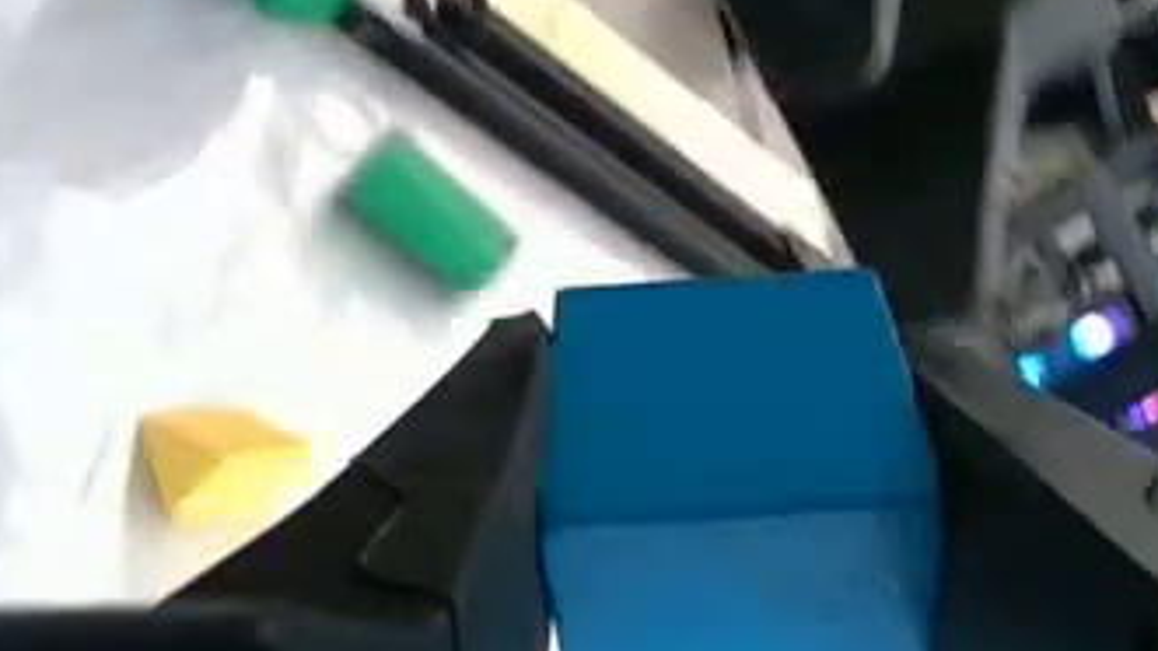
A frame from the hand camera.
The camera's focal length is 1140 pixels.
Would the yellow block at pixel <222, 456> have to shift to the right or to the left to be centred horizontally in the shot?
right
So the gripper opens to 2cm. Is the yellow block at pixel <222, 456> too wide for it?
Yes
